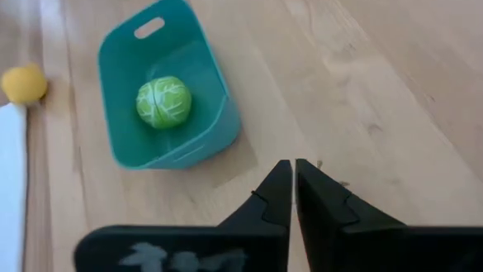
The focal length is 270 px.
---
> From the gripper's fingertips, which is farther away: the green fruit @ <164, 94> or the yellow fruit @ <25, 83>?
yellow fruit
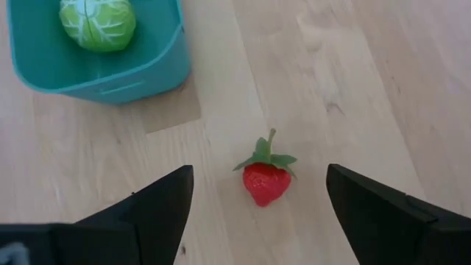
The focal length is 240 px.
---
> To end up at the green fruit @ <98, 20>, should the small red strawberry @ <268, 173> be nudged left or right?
left
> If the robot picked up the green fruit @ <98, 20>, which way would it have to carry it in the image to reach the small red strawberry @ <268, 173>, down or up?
down
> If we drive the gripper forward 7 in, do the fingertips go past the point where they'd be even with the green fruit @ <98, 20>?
Yes
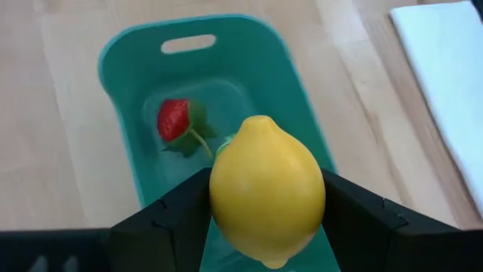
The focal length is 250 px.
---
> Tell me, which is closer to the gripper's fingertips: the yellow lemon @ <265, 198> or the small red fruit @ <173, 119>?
yellow lemon
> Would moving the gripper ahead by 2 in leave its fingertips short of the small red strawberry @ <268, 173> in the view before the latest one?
No
